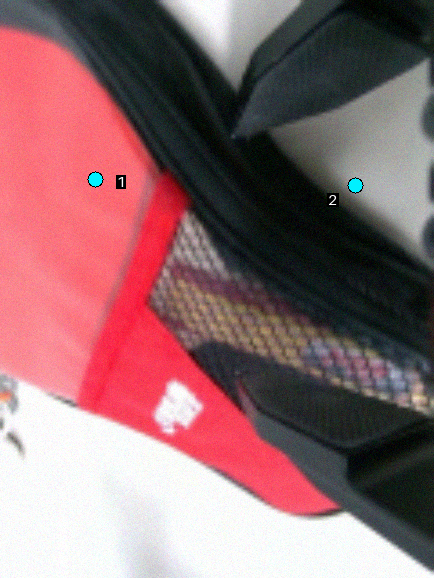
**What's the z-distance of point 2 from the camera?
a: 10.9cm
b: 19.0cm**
a: 10.9cm

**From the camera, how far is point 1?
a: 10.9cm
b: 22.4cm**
a: 10.9cm

